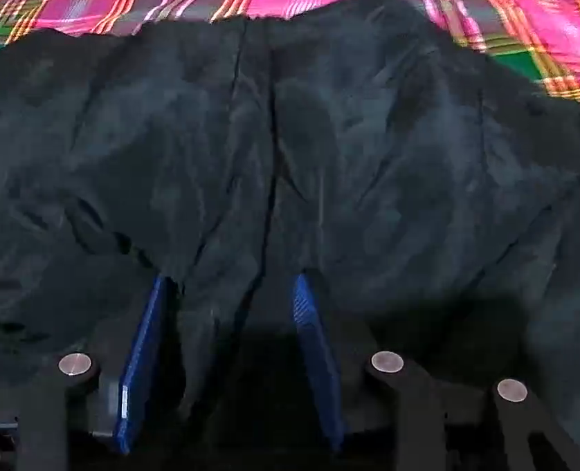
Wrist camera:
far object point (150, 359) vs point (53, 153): point (53, 153)
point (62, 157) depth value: 13 cm
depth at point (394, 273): 12 cm
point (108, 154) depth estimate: 13 cm
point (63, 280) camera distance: 12 cm
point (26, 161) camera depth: 14 cm
